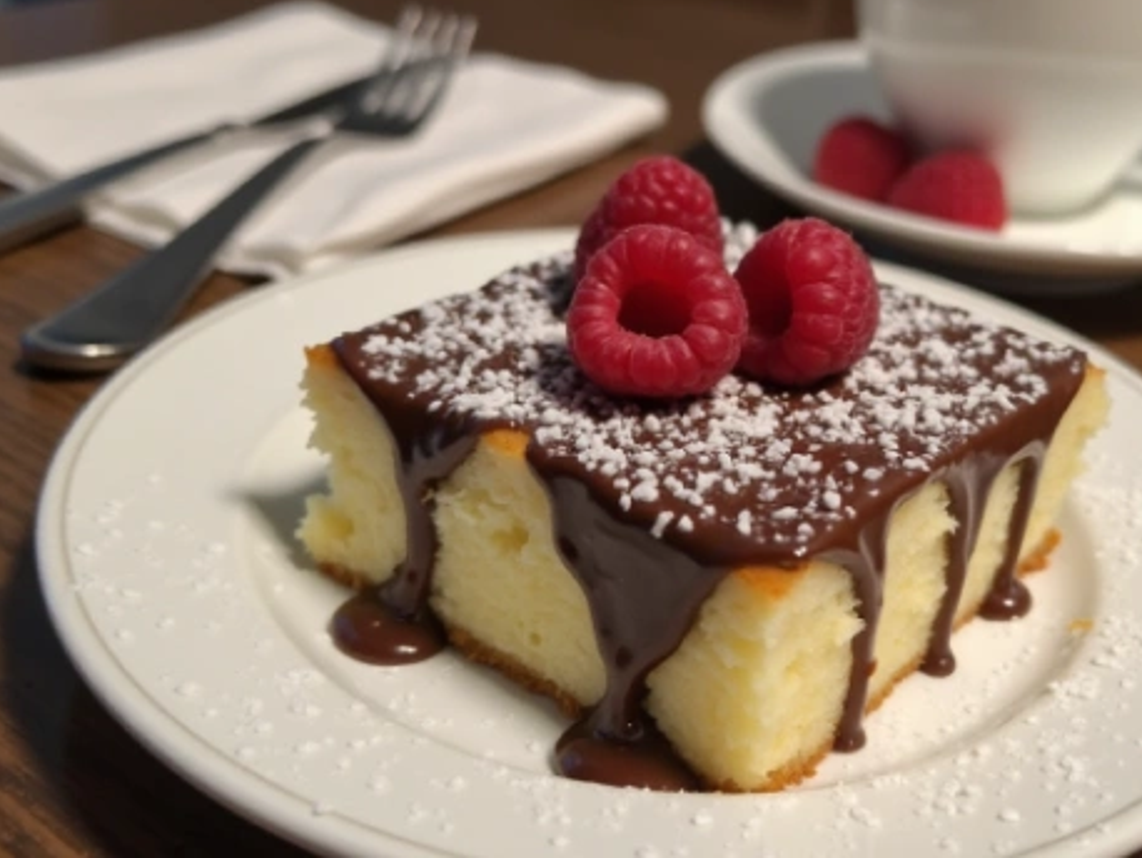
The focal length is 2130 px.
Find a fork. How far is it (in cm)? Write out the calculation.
Pixel: (200, 243)
Endpoints: (46, 367), (475, 23)
Apparent size = sqrt((475 - 46)**2 + (367 - 23)**2) = 550 px
Physical size ~ 10.1 cm
Depth = focal length * physical size / apparent size = 2130 * 10.1 / 550 = 39.1 cm
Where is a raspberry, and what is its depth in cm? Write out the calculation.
Pixel: (657, 315)
Endpoints: (569, 320), (744, 310)
Apparent size = sqrt((744 - 569)**2 + (320 - 310)**2) = 175 px
Physical size ~ 2.5 cm
Depth = focal length * physical size / apparent size = 2130 * 2.5 / 175 = 30.4 cm
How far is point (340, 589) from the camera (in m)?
0.317
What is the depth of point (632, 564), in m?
0.284
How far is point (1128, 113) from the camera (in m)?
0.445
